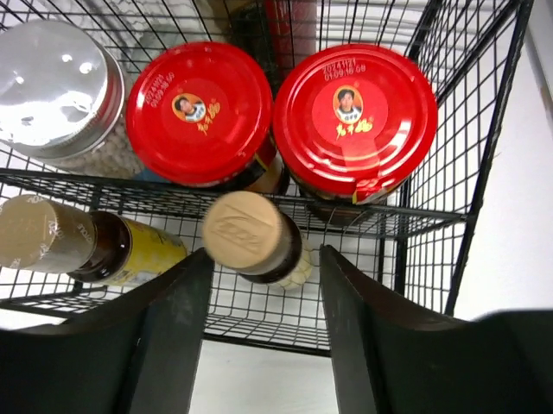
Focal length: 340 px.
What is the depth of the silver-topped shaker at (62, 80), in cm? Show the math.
Physical size ≈ 5.7 cm
Edges: (62, 21), (62, 159)
Size in pixels = 159 - 21 = 138 px
Distance from the camera = focal length * physical size / size in pixels = 340 * 5.7 / 138 = 14.0 cm
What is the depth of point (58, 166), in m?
0.16
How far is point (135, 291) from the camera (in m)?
0.10
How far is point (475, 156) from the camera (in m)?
0.30
